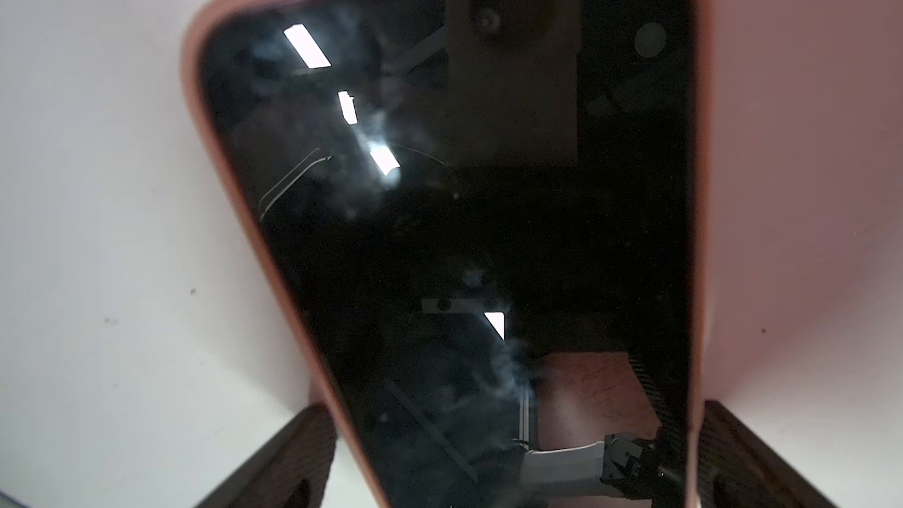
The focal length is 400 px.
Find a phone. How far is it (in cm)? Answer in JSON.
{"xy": [411, 246], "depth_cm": 7.5}
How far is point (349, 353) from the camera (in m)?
0.085
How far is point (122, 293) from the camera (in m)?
0.080
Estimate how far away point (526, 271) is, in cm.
7.7
